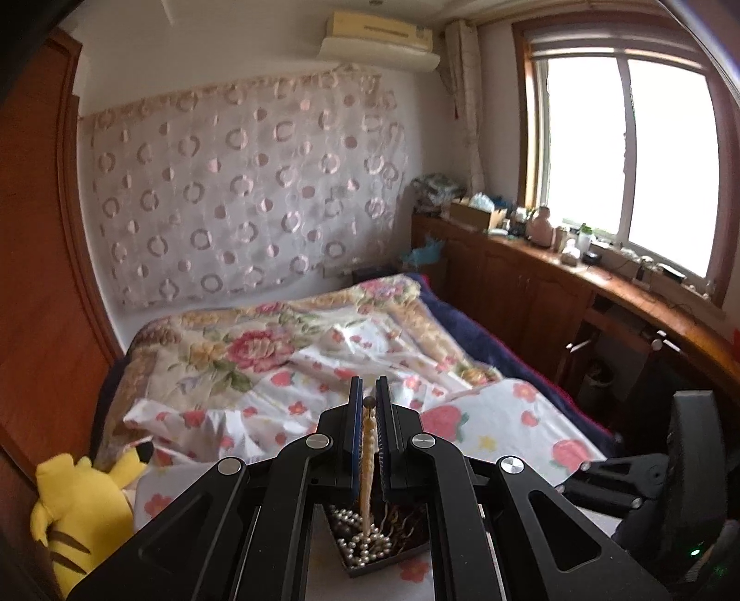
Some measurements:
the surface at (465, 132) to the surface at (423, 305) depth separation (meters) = 0.5
